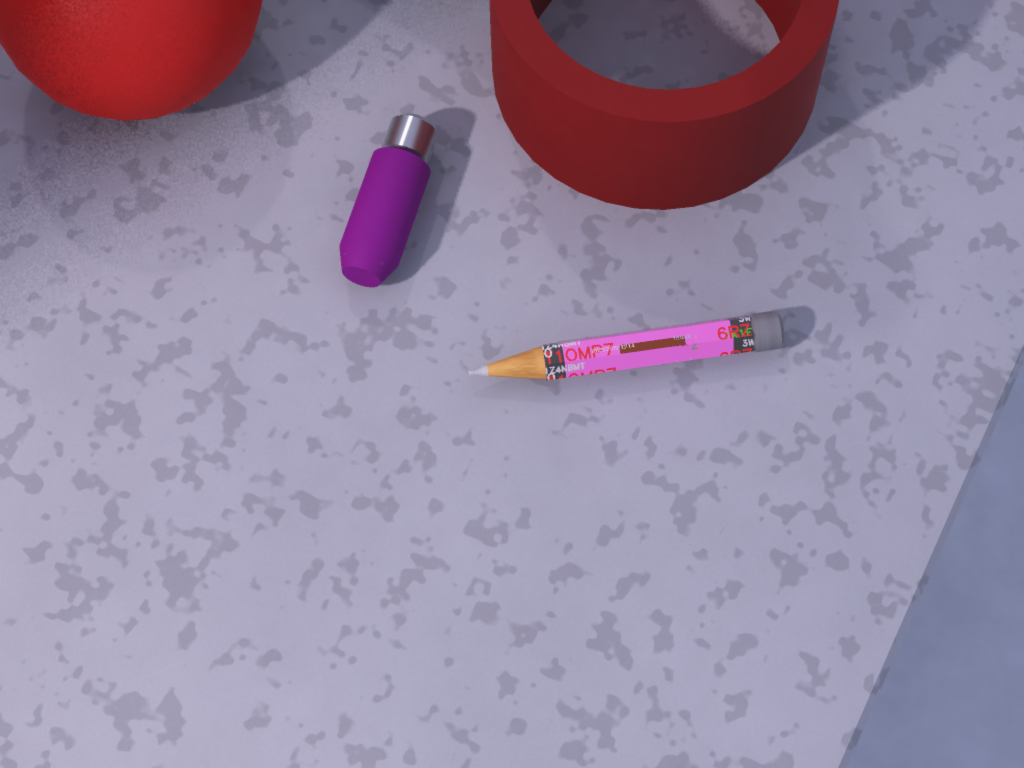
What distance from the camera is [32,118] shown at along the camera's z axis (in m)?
0.572

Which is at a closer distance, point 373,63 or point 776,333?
point 776,333

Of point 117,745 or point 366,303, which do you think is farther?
point 366,303

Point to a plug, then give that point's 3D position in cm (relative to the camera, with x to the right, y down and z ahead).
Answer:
[388, 201], at (-3.4, -5.0, 54.0)

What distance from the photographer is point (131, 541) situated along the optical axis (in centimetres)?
52.0

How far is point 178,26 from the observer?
521 mm

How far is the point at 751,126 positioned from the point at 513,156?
0.075m

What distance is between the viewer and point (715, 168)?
1.773ft

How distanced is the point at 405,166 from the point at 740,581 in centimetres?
14.7

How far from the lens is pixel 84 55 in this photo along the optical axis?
52.0 cm

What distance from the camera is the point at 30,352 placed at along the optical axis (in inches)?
21.35

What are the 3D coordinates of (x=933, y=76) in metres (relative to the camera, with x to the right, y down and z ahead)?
(0.123, -0.090, 0.574)

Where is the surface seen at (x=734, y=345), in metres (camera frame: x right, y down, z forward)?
(0.060, -0.010, 0.532)

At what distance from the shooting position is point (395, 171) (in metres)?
0.544

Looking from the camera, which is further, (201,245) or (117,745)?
(201,245)

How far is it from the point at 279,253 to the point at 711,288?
122 mm

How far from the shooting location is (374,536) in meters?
0.520

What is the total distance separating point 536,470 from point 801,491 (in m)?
0.071
